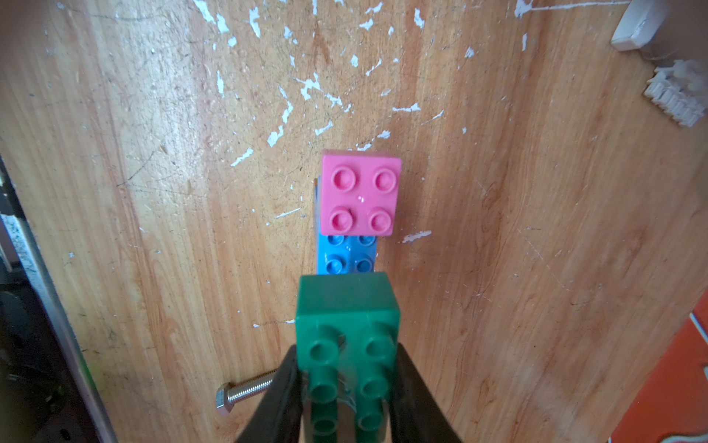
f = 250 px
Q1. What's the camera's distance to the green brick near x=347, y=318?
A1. approx. 7.2 cm

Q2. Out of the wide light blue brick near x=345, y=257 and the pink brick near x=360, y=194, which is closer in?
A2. the pink brick

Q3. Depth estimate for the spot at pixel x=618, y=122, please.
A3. approx. 21.9 cm

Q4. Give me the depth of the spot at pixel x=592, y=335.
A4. approx. 32.0 cm

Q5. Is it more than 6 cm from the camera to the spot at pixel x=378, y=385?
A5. yes

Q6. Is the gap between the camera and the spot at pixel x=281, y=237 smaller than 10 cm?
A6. no

